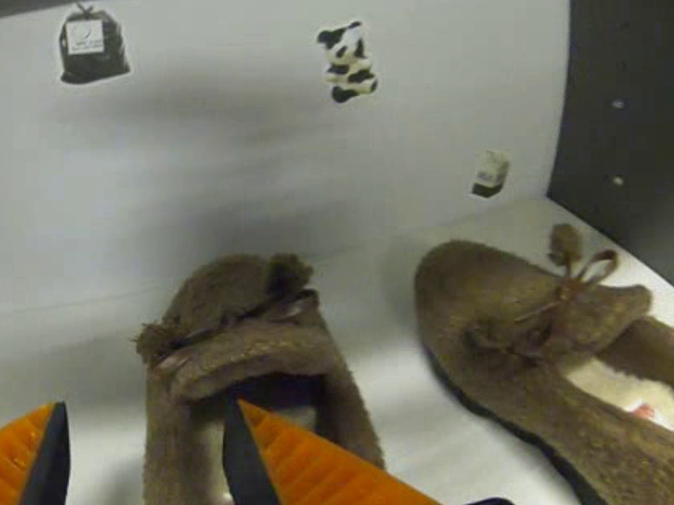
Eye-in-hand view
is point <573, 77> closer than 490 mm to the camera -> yes
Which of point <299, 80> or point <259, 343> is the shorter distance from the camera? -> Point <259, 343> is in front.
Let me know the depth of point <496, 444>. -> 216 mm.
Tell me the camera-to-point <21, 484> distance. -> Its depth is about 88 mm.
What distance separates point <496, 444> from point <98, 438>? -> Around 182 mm.
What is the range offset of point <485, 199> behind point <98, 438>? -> Roughly 191 mm.
